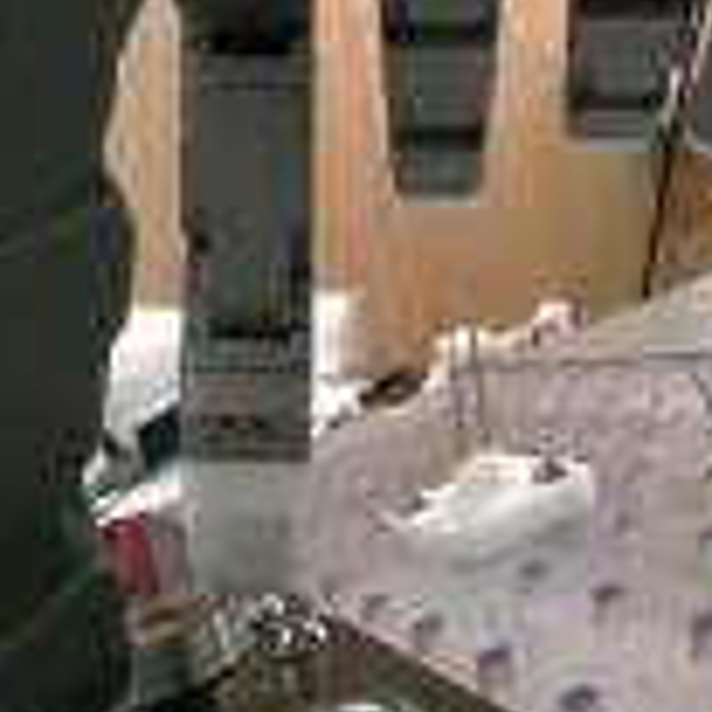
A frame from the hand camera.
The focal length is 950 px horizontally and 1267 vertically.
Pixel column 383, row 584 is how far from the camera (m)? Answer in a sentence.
From the viewpoint of this photo, pixel column 383, row 584 is 0.213 meters away.
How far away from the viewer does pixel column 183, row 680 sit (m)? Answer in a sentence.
The range from the camera to pixel column 183, row 680 is 0.135 meters.
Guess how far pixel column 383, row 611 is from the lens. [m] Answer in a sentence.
The distance between the camera and pixel column 383, row 611 comes out to 0.195 meters.
